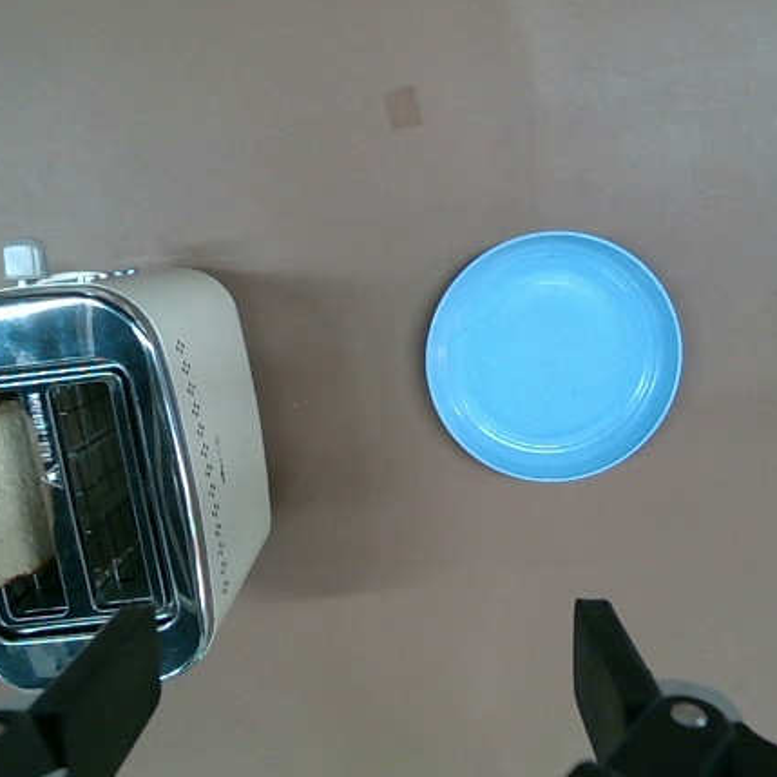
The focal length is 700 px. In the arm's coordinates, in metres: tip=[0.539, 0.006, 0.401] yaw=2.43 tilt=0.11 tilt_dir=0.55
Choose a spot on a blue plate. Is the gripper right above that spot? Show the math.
Blue plate: pixel (555, 355)
Spot straight below the gripper: (418, 330)
Gap right in the image ≈ 0.109 m
Gap up in the image ≈ -0.021 m
Image right, in the arm's axes = (cos(yaw), sin(yaw)) = (cos(2.43), sin(2.43)) = (-0.757, 0.653)
Image up, in the arm's axes = (-sin(yaw), cos(yaw)) = (-0.653, -0.757)
Move = gap right × image right + gap up × image up = 0.109 × (-0.757, 0.653) + (-0.021) × (-0.653, -0.757) = (-0.069, 0.087) m
New position = tip + move = (0.539, 0.006) + (-0.069, 0.087) = (0.470, 0.093) m
Length of the move = √((-0.069)² + 0.087²) = 0.111 m
Lined up (within 0.02 m)? 0.111 ≥ 0.02, so no
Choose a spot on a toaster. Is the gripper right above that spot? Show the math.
Toaster: pixel (212, 431)
Spot straight below the gripper: (418, 330)
Gap right in the image ≈ -0.129 m
Gap up in the image ≈ -0.042 m
Image right, in the arm's axes = (cos(yaw), sin(yaw)) = (cos(2.43), sin(2.43)) = (-0.757, 0.653)
Image up, in the arm's axes = (-sin(yaw), cos(yaw)) = (-0.653, -0.757)
Move = gap right × image right + gap up × image up = -0.129 × (-0.757, 0.653) + (-0.042) × (-0.653, -0.757) = (0.125, -0.052) m
New position = tip + move = (0.539, 0.006) + (0.125, -0.052) = (0.664, -0.046) m
Length of the move = √(0.125² + (-0.052)²) = 0.135 m
Lined up (within 0.02 m)? 0.135 ≥ 0.02, so no
